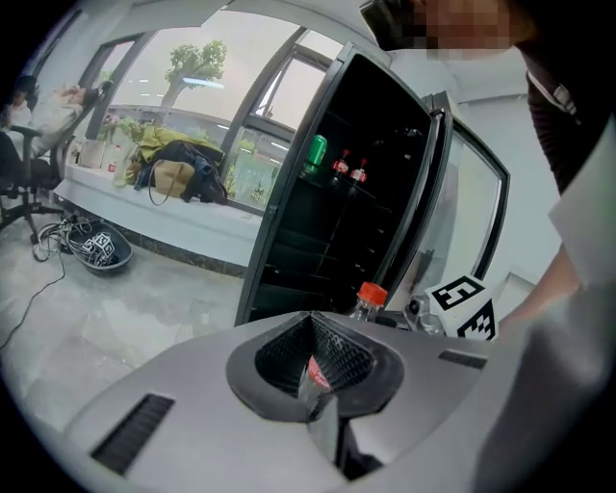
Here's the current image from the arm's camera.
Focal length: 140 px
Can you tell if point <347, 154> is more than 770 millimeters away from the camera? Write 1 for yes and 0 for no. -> 0
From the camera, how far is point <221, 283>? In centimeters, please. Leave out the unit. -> 79.1
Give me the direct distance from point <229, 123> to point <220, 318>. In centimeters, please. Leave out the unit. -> 125.6
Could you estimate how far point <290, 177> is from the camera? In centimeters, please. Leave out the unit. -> 25.9
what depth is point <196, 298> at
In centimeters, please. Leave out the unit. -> 59.8
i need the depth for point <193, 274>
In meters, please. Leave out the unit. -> 0.733
